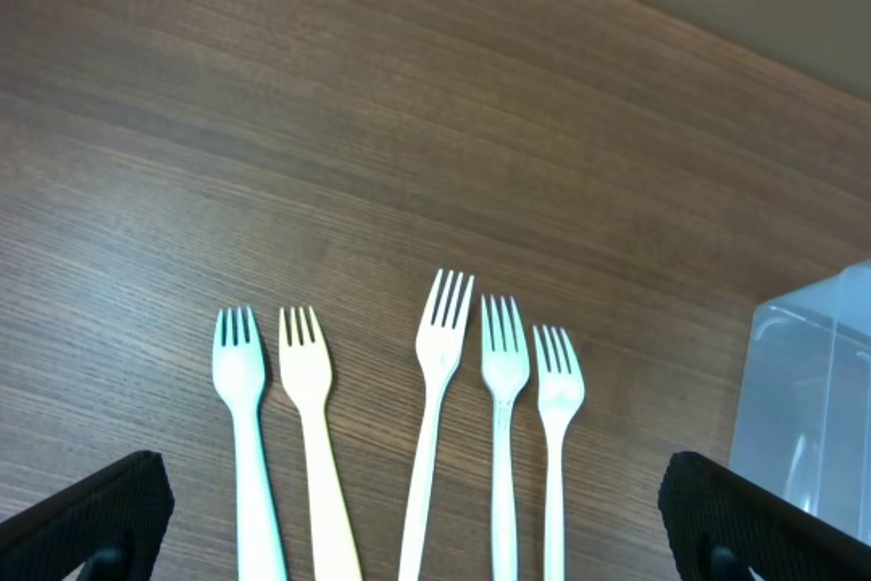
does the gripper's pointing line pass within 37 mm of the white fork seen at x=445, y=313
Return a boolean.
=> False
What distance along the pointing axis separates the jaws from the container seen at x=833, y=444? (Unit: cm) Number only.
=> 12.9
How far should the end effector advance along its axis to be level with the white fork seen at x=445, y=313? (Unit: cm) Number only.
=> 19.9
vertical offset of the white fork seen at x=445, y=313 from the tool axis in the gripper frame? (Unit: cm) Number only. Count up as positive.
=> -7.4
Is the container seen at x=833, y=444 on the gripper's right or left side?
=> right
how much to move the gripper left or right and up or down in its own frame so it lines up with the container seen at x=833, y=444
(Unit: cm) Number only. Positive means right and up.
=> [20.8, -11.1]
